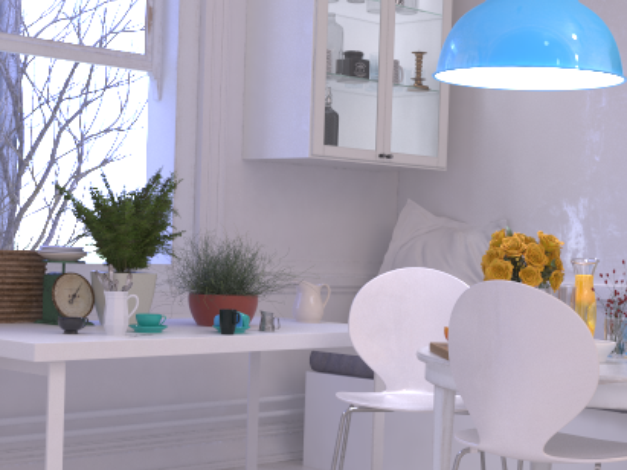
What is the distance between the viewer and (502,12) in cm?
376

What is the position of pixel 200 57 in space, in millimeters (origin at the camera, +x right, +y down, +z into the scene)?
(-441, -697, 5367)

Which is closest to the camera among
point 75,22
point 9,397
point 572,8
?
point 572,8

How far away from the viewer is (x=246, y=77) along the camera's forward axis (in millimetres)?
5488

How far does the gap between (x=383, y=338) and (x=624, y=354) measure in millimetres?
923

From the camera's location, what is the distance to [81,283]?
14.5 ft

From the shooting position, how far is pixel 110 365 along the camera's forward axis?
506cm

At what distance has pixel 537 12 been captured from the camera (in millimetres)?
3724

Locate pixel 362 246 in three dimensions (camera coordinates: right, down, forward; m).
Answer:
(0.22, 0.05, 6.00)

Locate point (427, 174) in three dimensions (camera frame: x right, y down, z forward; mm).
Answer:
(512, -268, 6031)

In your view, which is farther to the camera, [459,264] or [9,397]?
[459,264]

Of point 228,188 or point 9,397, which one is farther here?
point 228,188

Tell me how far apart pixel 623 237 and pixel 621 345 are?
5.71ft

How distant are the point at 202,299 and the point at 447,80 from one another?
111cm

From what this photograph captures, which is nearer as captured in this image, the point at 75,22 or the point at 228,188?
the point at 75,22

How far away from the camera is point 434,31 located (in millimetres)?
5703

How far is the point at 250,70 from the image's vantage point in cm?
547

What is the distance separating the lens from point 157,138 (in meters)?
5.38

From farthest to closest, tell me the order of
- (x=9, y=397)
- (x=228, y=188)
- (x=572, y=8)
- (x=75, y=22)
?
(x=228, y=188) → (x=75, y=22) → (x=9, y=397) → (x=572, y=8)

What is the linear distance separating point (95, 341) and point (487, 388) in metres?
1.20

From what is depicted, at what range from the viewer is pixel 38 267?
4.48 metres

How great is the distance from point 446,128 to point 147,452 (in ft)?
6.08

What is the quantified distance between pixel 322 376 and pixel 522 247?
1.92 meters
